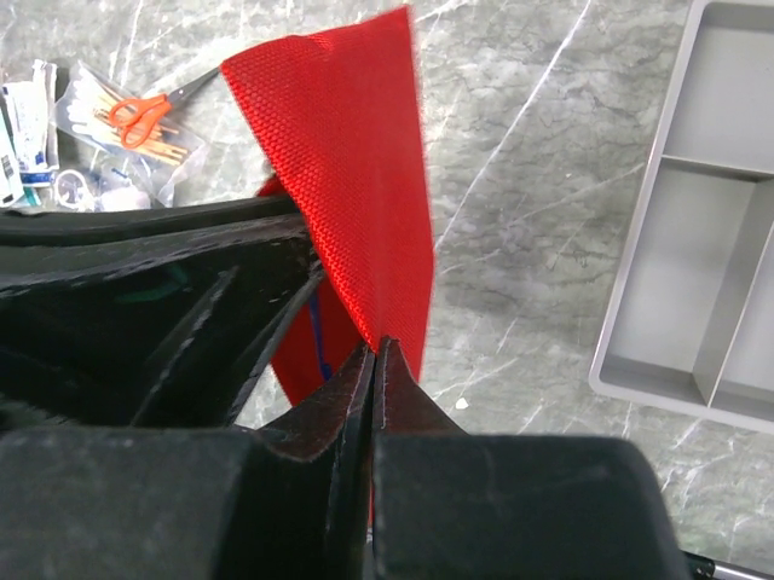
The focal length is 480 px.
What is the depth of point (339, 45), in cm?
12.8
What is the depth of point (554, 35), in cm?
29.6
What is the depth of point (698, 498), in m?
0.335
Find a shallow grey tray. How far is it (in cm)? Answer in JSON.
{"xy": [686, 338], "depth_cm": 31.4}
